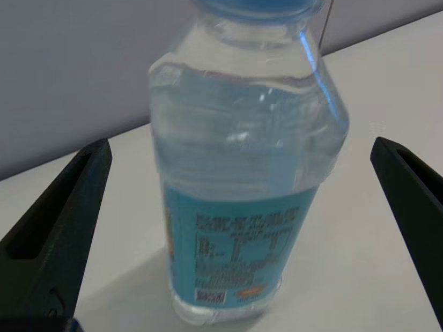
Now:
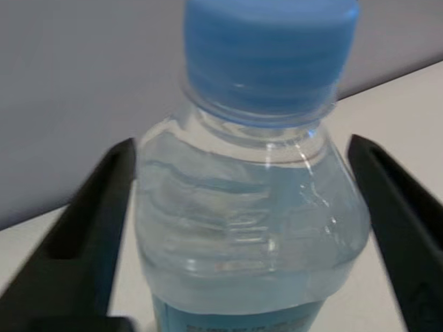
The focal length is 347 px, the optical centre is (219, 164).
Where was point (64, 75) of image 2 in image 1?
[64, 21]
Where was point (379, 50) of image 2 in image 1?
[371, 1]
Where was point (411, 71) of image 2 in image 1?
[402, 24]
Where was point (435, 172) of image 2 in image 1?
[422, 119]
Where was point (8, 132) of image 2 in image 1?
[12, 78]
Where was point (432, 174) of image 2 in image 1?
[419, 120]
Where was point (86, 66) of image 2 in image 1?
[85, 12]
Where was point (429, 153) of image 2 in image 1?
[417, 101]
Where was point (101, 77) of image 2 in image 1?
[99, 23]
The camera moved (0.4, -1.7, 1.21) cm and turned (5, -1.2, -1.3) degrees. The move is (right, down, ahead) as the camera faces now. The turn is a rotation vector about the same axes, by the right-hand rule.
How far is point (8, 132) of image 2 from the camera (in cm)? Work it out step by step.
Same point in image 1: (12, 78)
Lens distortion: small
Corrected for the turn = (12, 78) rotated by (-5, 1.2, 1.3) degrees = (27, 106)
Disparity in y = 106 − 132 = -26 px
Pixels from centre = 106 − 164 = -58 px
Depth = (focal length × move down − pixels from centre × move ahead) / disparity = (347 × (-1.7) − (-58) × 1.21) / (-26) = (-589.9 − (-70.18)) / (-26) = -519.72 / (-26) = 20.0 cm
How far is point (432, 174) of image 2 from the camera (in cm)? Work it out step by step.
Same point in image 1: (419, 120)
Lens distortion: small
Corrected for the turn = (419, 120) rotated by (-5, 1.2, 1.3) degrees = (428, 155)
Disparity in y = 155 − 174 = -19 px
Pixels from centre = 155 − 164 = -9 px
Depth = (focal length × move down − pixels from centre × move ahead) / disparity = (347 × (-1.7) − (-9) × 1.21) / (-19) = (-589.9 − (-10.89)) / (-19) = -579.01 / (-19) = 30.5 cm
